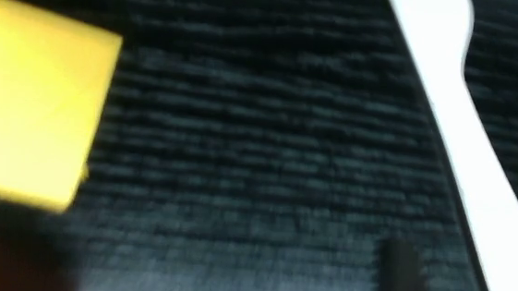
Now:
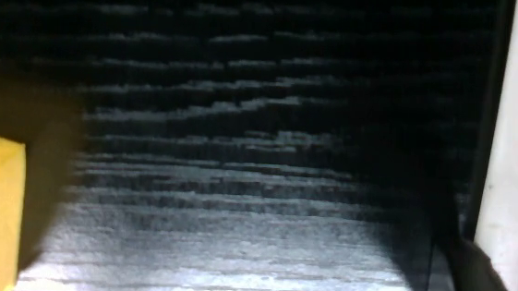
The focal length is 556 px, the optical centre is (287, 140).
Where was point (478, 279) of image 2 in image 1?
on the gripper
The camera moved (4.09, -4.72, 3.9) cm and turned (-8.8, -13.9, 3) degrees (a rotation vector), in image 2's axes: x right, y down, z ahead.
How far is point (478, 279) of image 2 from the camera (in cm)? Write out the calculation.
In image 1: it moves with the camera, so can't triangulate
Depth ≈ 9.2 cm
